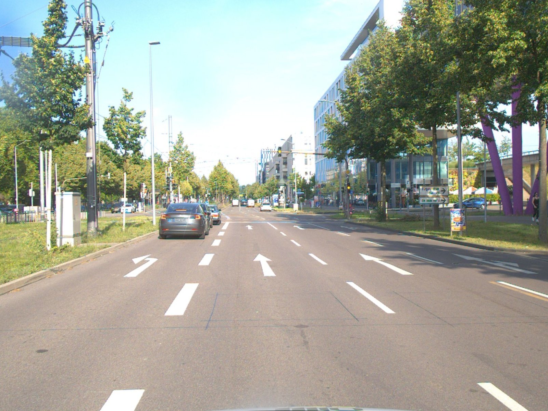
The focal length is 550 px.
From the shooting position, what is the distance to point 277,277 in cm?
1176

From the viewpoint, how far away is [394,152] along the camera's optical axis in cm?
3743

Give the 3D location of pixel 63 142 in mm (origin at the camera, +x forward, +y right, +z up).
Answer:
(15647, -5885, 1669)

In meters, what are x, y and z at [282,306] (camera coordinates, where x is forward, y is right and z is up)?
(8.43, 0.13, -1.46)

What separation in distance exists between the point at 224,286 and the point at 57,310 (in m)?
3.28

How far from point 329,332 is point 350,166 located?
39640mm

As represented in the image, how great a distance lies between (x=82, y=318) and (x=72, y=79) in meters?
8.92

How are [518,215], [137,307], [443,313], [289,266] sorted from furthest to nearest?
[518,215], [289,266], [137,307], [443,313]

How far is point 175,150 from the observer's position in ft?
159

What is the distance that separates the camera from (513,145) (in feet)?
136

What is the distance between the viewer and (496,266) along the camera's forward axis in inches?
541

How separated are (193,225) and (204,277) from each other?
10481mm

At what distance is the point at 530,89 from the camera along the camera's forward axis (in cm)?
1785

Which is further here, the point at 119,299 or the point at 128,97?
the point at 128,97

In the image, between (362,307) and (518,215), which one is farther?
(518,215)

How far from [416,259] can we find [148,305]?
9.41 m

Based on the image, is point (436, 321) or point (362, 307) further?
point (362, 307)

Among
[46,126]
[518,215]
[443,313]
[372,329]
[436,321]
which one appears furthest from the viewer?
[518,215]

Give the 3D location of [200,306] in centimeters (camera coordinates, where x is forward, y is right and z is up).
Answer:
(836, -110, -144)

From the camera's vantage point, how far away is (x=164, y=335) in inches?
260

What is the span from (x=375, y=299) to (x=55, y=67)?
416 inches

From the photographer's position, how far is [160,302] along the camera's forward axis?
28.4ft

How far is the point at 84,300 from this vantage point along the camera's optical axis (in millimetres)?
9005
